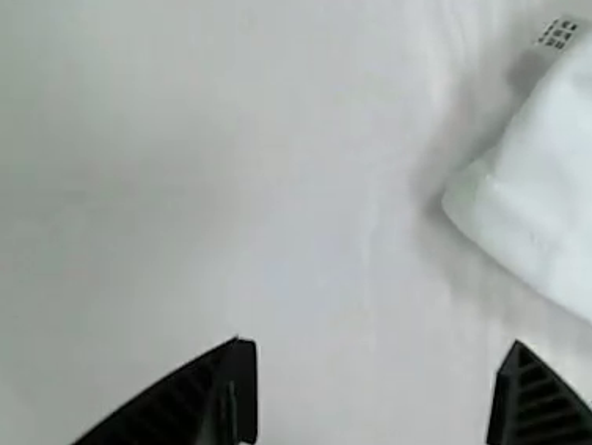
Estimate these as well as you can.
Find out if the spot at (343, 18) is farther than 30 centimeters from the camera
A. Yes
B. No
B
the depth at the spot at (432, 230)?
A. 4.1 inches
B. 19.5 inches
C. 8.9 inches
C
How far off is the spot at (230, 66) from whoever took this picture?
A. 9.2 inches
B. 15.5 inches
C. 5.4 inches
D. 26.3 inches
A
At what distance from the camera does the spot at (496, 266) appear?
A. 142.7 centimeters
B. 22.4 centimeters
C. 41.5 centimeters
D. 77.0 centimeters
B
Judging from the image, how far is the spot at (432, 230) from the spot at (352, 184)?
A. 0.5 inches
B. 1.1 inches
B
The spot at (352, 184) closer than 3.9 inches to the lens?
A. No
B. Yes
A
